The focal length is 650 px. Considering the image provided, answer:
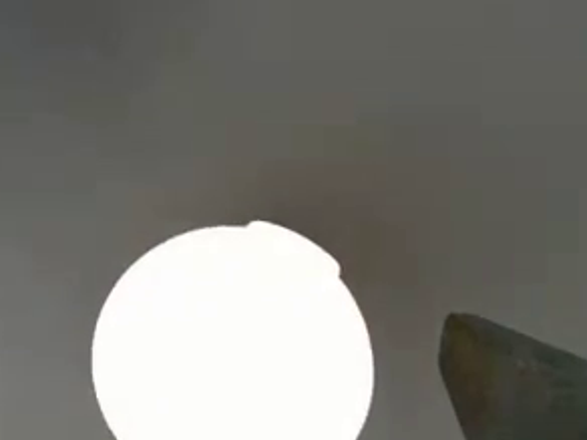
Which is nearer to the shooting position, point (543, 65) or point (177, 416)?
point (177, 416)

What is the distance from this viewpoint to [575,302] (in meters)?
0.166

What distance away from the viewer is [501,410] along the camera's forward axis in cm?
9.8

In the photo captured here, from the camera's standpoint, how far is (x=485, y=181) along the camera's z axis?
0.166 meters

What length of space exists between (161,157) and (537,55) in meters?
0.092

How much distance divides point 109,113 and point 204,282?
8.1 centimetres

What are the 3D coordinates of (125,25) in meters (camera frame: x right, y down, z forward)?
(-0.044, -0.051, 0.165)

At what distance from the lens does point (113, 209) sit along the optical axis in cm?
16.8

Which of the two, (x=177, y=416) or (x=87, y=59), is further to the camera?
(x=87, y=59)

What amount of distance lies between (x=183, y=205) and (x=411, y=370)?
0.070m

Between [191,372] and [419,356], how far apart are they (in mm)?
80

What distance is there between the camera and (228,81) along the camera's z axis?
0.543 feet

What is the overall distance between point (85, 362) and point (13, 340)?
0.022 meters

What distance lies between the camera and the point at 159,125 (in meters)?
0.166

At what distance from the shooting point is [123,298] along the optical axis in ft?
0.341

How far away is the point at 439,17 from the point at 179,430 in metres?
0.114

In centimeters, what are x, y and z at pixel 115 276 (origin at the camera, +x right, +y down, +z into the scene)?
(-4.8, 1.5, 16.9)

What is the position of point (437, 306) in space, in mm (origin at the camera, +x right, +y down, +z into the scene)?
(34, 21, 167)

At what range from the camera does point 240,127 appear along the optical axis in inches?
6.54

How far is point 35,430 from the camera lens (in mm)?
171
